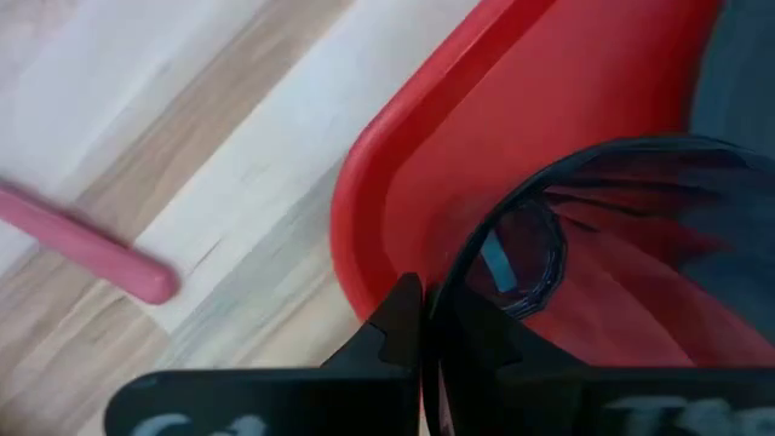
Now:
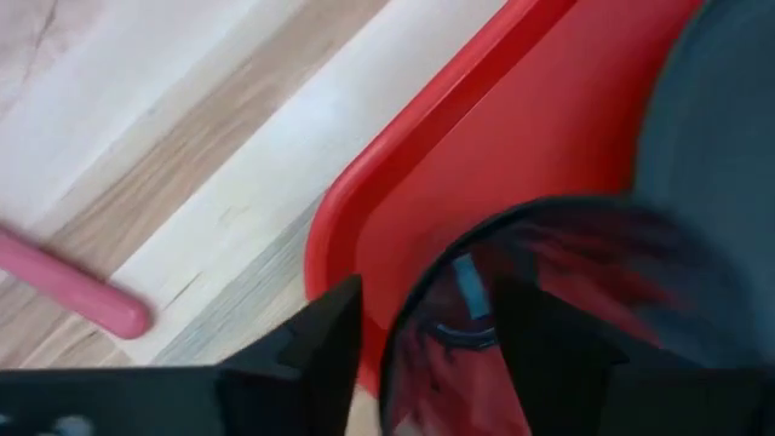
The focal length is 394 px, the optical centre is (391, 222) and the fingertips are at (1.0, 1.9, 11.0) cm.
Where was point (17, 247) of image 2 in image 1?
[38, 212]
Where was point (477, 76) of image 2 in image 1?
[499, 31]
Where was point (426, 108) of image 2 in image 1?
[443, 68]
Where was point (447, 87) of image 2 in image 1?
[465, 44]
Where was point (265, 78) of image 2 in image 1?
[281, 30]
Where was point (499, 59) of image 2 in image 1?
[527, 7]
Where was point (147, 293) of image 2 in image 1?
[171, 258]
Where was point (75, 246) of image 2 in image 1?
[99, 211]
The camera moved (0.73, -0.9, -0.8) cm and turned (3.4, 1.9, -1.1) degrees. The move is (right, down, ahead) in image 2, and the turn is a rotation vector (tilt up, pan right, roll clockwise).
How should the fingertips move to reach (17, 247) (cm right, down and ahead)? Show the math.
In image 1: (38, 212)
Lens distortion: small
Corrected for the turn = (38, 212) rotated by (-3.4, -1.9, 1.1) degrees = (14, 228)
Parallax in y = 228 - 247 = -19 px
Pixels from centre = 228 - 222 = 6 px
Depth = (focal length * move down - pixels from centre * move ahead) / parallax = (394 * (-0.9) - 6 * (-0.8)) / (-19) = (-354.6 - (-4.8)) / (-19) = -349.8 / (-19) = 18.4 cm
Right of the camera ~ -17.7 cm
Down from the camera ~ 1.2 cm
Offset = (right, down, depth) - fingertips = (-17.7, 1.2, 18.4) - (1.0, 1.9, 11.0) = (-18.7, -0.7, 7.4) cm
Would the fingertips close on that exact spot? no
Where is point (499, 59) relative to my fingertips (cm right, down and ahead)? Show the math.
In image 1: (527, 7)
Lens distortion: small, but the parallax is too slight for a reliable depth
Depth ~ 18.7 cm
Right of the camera = (x - centre x) * depth / focal length = (499 - 391) * 18.7 / 394 = 5.1 cm
Down from the camera = (y - centre y) * depth / focal length = (59 - 222) * 18.7 / 394 = -7.7 cm
Offset = (right, down, depth) - fingertips = (5.1, -7.7, 18.7) - (1.0, 1.9, 11.0) = (4.1, -9.6, 7.7) cm
Would the fingertips close on that exact spot? no
